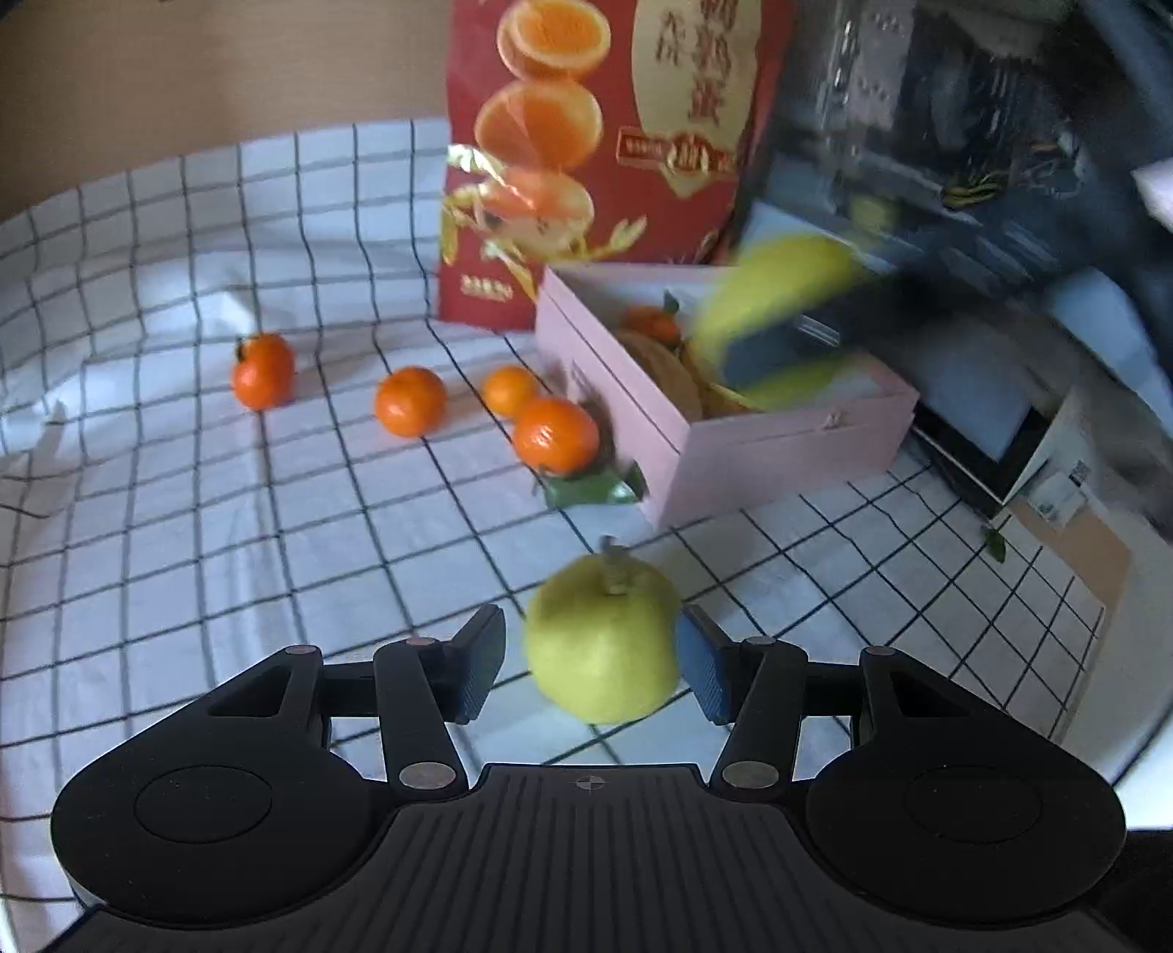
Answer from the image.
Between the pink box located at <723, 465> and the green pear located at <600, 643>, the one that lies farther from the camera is the pink box.
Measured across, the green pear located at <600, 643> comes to 6 centimeters.
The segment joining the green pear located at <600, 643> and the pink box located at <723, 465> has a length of 13 centimeters.
